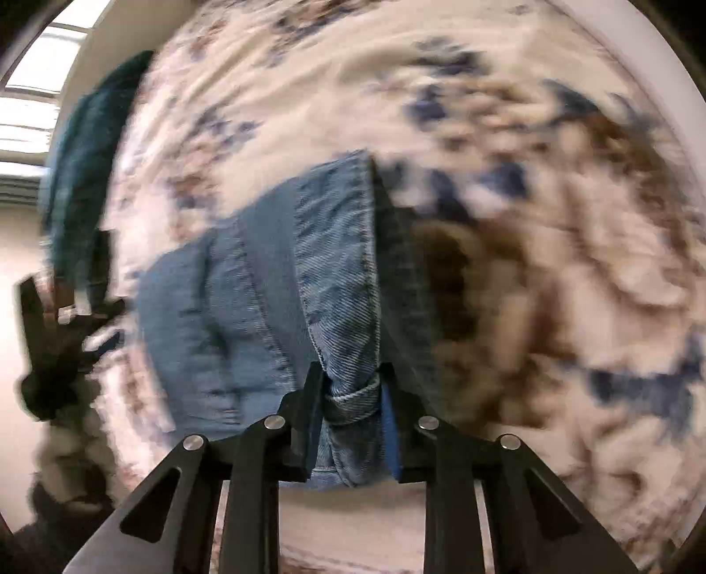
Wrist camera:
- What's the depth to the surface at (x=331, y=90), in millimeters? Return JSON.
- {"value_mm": 219}
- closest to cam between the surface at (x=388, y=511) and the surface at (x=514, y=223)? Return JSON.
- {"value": "surface at (x=514, y=223)"}
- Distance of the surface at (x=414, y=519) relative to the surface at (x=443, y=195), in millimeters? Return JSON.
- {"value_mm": 283}
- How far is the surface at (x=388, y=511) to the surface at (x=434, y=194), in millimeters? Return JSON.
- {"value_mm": 282}
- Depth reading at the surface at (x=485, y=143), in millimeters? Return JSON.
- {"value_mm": 164}
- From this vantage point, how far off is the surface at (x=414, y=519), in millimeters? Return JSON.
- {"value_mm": 188}
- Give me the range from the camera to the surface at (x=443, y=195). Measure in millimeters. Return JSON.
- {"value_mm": 179}
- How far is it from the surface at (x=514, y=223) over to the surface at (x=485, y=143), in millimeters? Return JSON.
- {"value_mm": 67}
